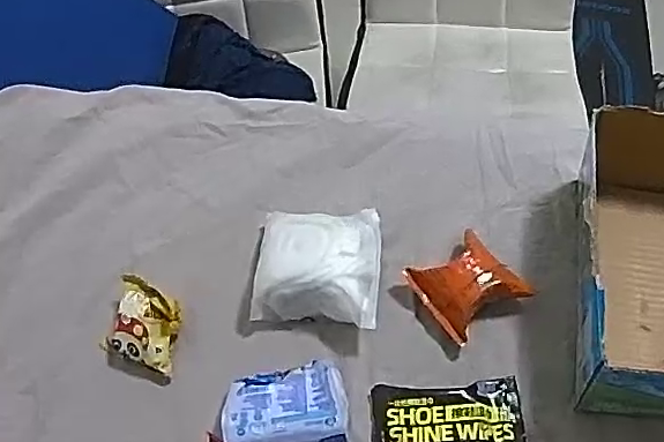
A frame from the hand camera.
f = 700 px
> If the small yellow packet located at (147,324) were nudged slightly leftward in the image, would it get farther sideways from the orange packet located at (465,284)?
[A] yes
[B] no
[A]
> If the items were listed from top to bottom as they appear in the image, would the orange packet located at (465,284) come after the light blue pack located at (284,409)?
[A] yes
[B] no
[B]
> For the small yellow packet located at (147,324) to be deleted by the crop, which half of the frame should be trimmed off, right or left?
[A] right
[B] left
[B]
